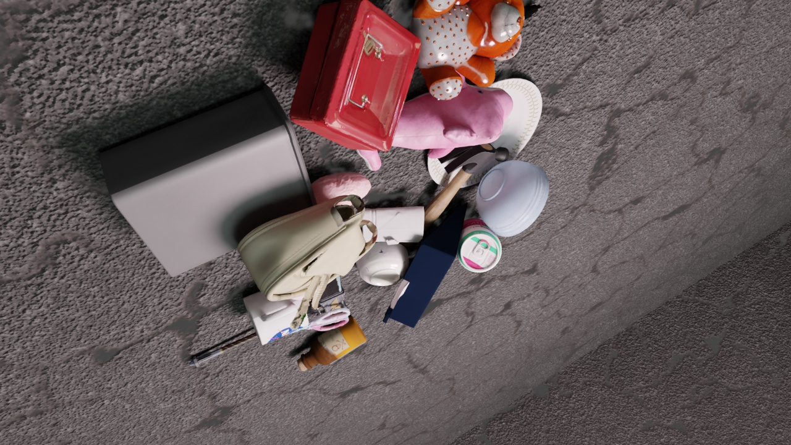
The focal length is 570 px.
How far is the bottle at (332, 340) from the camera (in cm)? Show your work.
Opposite edges: (298, 365), (360, 327)
True size ≈ 16.3 cm
Size in the image = sqrt((360 - 298)^2 + (365 - 327)^2) = 73 px
Depth = focal length * true size / size in the image = 570 * 16.3 / 73 = 127.3 cm
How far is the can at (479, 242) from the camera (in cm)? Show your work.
Opposite edges: (479, 218), (479, 272)
True size ≈ 11.0 cm
Size in the image = 272 - 218 = 54 px
Depth = focal length * true size / size in the image = 570 * 11.0 / 54 = 116.1 cm
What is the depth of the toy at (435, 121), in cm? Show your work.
Opposite edges: (357, 151), (513, 104)
True size ≈ 24.5 cm
Size in the image = sqrt((513 - 357)^2 + (151 - 104)^2) = 163 px
Depth = focal length * true size / size in the image = 570 * 24.5 / 163 = 85.7 cm
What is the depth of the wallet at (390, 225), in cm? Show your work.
Opposite edges: (363, 218), (424, 215)
True size ≈ 11.2 cm
Size in the image = sqrt((424 - 363)^2 + (218 - 215)^2) = 61 px
Depth = focal length * true size / size in the image = 570 * 11.2 / 61 = 104.7 cm
